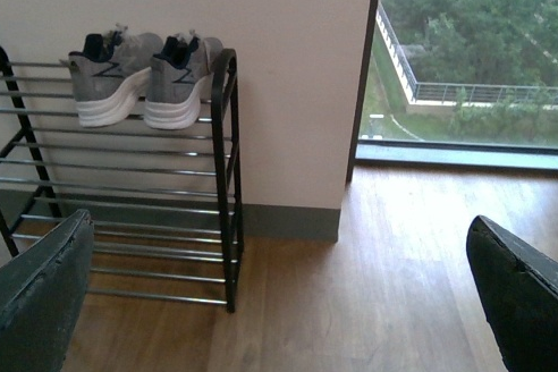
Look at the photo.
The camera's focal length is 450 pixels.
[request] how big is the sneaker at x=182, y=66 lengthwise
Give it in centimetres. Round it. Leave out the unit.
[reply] 16
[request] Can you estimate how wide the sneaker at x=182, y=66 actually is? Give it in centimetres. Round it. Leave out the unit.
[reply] 8
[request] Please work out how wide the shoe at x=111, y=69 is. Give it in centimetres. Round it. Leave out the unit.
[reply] 12
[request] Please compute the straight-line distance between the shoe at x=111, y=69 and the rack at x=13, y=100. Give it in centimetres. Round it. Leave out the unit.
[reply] 28
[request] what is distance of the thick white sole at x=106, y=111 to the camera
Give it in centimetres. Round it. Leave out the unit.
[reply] 73
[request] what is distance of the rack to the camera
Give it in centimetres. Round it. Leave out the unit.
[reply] 86
